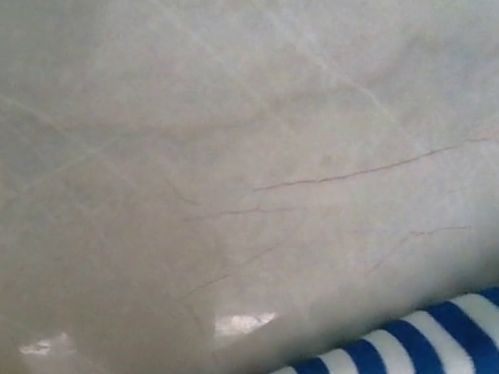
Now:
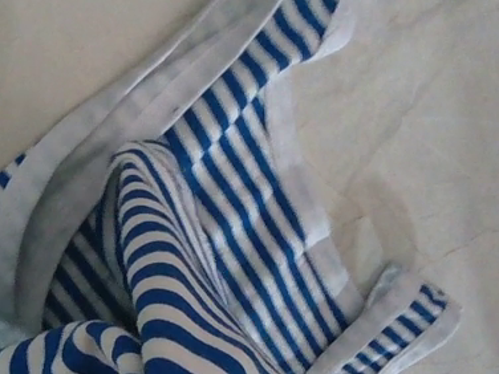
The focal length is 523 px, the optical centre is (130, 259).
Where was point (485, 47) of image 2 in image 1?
out of view
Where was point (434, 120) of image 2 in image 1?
out of view
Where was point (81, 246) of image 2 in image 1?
out of view
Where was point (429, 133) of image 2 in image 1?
out of view
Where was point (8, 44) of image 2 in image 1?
out of view
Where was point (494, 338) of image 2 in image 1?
out of view
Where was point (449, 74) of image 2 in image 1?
out of view
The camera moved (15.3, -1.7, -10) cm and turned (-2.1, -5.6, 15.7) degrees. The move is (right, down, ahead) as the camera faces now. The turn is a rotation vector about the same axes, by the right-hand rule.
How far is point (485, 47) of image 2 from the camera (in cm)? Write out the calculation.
Match in image 1: out of view, so can't triangulate
Estimated depth ~ 22.7 cm
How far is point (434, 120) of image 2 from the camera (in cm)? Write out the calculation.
Match in image 1: out of view, so can't triangulate
Estimated depth ~ 23.4 cm
